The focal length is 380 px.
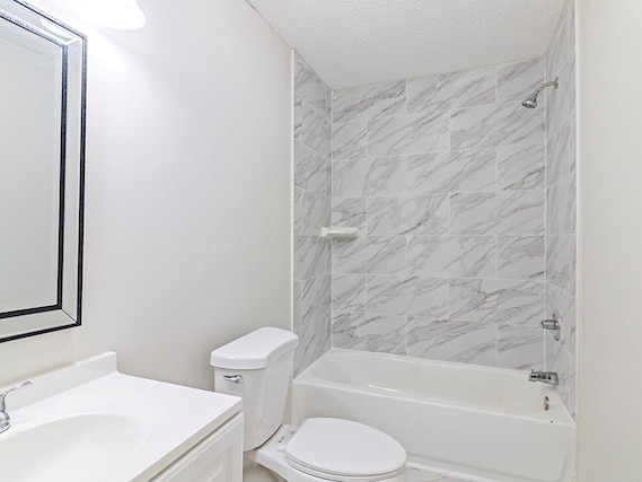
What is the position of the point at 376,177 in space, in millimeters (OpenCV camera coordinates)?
(414, -475, 2834)

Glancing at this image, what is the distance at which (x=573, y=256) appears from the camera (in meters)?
1.80

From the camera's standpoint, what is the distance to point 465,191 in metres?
2.61

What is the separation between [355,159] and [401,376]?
162 cm

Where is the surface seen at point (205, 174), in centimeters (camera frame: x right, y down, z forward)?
(-48, -28, 157)

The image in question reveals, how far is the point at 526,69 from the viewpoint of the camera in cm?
247

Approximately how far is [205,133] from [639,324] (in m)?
1.64

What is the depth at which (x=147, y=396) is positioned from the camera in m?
0.98

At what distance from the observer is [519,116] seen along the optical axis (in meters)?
2.48

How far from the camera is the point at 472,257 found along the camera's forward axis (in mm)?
2592

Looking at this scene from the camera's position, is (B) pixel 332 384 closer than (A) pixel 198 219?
No

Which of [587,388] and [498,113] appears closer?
[587,388]

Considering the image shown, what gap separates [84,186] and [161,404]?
2.13 feet

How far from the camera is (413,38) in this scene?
218cm

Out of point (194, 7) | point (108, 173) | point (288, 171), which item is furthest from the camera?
point (288, 171)

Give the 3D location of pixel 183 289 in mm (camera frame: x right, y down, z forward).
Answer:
(-531, 187, 1441)

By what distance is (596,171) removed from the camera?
1504mm

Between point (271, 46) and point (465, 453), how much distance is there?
239 centimetres

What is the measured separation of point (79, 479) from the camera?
0.72 meters

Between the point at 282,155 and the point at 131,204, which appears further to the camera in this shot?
the point at 282,155

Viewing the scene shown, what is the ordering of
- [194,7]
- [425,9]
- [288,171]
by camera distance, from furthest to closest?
[288,171], [425,9], [194,7]

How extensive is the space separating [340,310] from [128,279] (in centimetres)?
192

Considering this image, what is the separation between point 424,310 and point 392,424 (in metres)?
0.89
